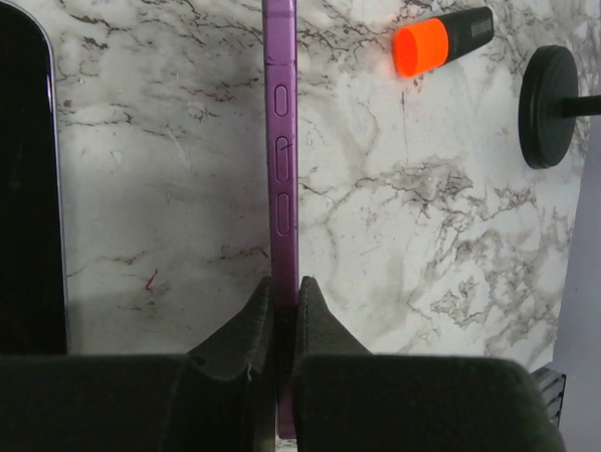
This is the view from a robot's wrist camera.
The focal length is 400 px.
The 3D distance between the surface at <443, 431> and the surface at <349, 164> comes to 18.9 cm.
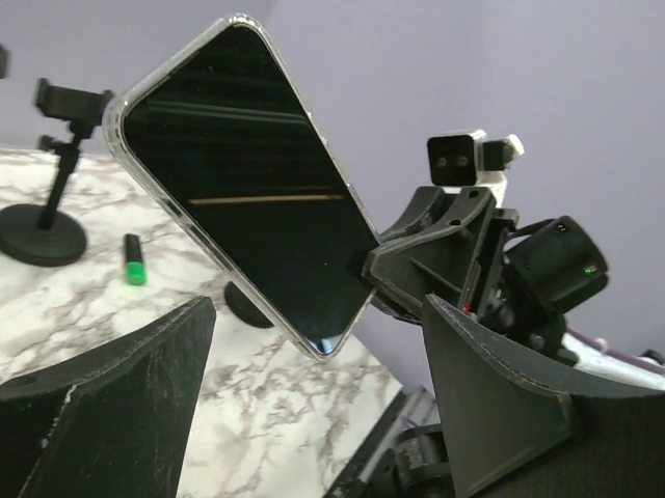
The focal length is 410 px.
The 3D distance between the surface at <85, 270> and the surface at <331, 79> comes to 56.3 cm.
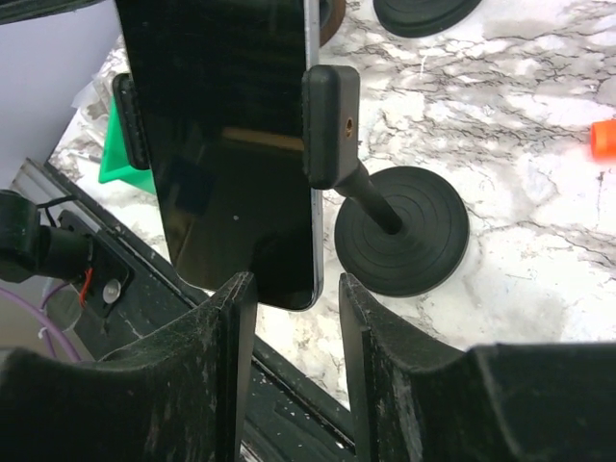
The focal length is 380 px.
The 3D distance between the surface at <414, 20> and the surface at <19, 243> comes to 46.2 cm.
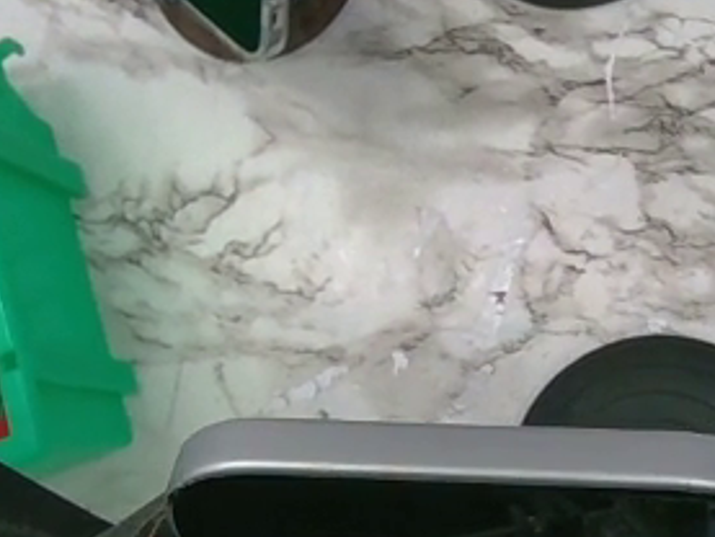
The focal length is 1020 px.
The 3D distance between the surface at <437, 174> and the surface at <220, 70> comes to 10.7 cm.
